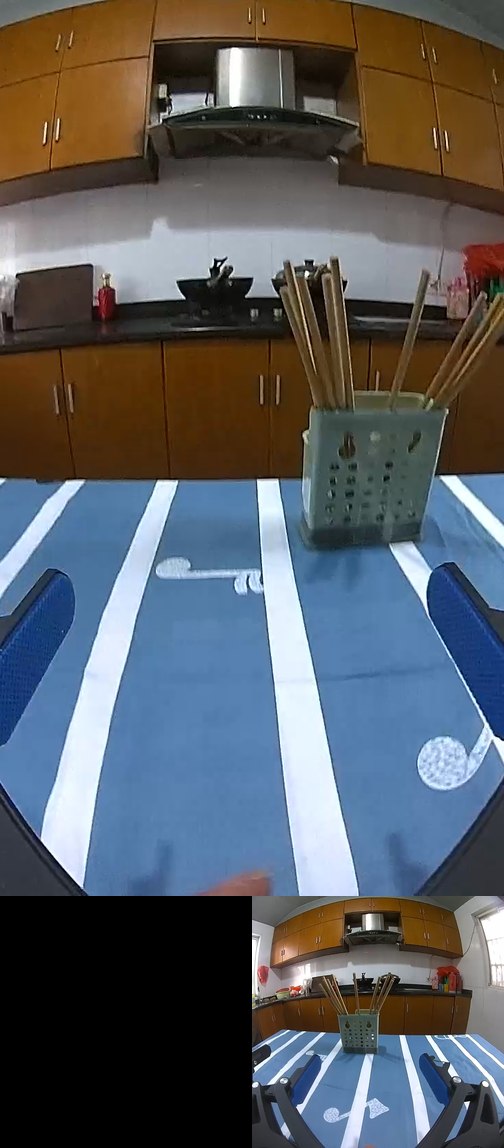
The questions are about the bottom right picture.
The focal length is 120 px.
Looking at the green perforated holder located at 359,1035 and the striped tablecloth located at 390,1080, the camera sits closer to the striped tablecloth.
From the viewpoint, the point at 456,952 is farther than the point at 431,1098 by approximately 123.3cm.
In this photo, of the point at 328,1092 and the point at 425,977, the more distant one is the point at 425,977.
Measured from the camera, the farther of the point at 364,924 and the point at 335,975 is the point at 335,975.
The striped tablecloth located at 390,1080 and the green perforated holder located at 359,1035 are 17.8cm apart.
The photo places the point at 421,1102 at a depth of 20.8cm.
